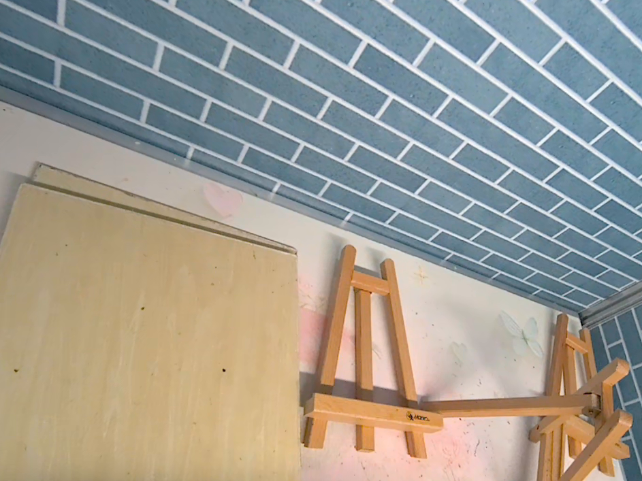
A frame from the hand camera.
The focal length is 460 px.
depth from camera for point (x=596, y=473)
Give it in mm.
approximately 738 mm
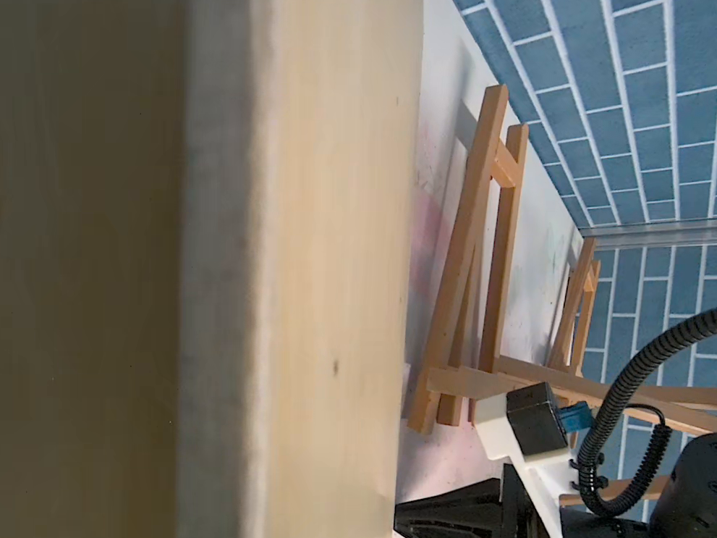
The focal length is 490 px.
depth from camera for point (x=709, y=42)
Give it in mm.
approximately 538 mm
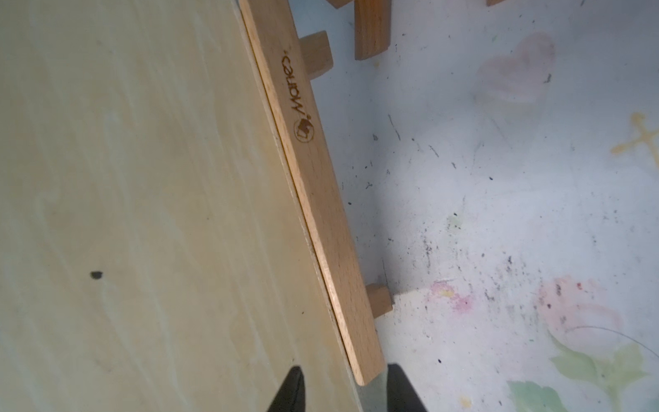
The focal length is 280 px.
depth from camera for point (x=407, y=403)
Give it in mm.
approximately 73 mm
